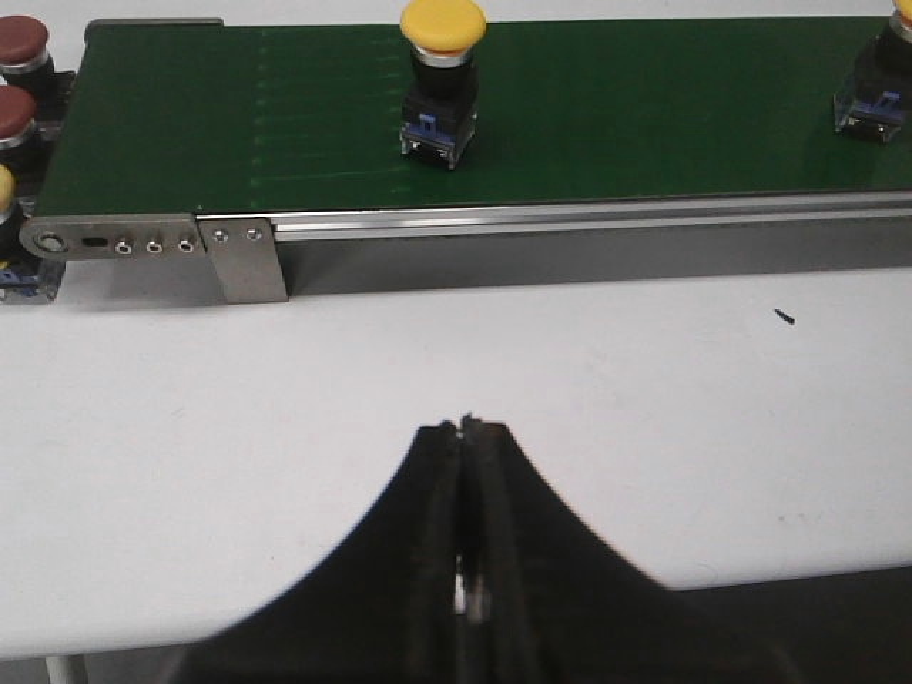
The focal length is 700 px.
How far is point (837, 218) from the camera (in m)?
0.38
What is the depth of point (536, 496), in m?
0.09
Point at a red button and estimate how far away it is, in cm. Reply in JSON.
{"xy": [17, 106], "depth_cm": 36.2}
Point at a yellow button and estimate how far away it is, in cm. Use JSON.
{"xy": [435, 24], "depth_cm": 30.3}
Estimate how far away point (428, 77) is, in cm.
31.9
